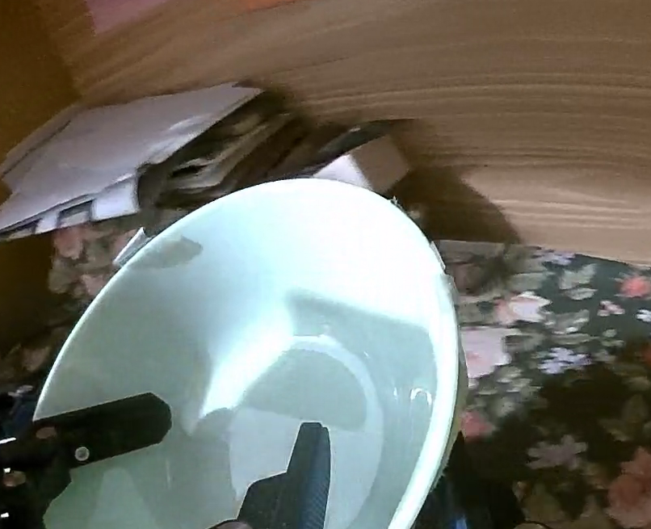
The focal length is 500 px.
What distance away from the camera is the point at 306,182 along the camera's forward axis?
0.501ft

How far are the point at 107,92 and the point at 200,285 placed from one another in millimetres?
379

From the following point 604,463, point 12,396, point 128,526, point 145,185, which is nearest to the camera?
point 128,526

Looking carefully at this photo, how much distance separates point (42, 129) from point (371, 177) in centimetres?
36.5

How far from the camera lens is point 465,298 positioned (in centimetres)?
32.8

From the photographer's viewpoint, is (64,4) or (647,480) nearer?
(647,480)

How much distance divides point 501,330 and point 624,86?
0.556 ft

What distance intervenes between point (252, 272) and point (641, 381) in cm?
21.1

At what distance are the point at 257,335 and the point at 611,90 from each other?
0.794 feet

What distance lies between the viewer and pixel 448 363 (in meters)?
0.09

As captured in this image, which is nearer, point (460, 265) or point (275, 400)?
point (275, 400)

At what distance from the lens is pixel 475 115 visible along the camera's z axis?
308mm

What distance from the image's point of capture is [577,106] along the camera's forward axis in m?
0.27

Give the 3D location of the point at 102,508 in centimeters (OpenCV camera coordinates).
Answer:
(-7.7, 7.9, 14.2)

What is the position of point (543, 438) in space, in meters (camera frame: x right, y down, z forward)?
(0.109, 0.086, 0.223)

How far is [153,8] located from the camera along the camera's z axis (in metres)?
0.37

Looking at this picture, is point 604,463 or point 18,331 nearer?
point 604,463

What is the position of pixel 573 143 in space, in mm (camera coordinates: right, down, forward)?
(155, -81, 284)

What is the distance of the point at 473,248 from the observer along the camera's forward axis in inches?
12.20

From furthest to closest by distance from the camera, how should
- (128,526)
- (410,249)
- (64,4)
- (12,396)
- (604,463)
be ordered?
(64,4), (604,463), (12,396), (128,526), (410,249)

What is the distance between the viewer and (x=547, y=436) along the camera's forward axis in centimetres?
22.3

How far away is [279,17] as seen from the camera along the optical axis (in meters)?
0.33

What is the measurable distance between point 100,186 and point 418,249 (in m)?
0.25
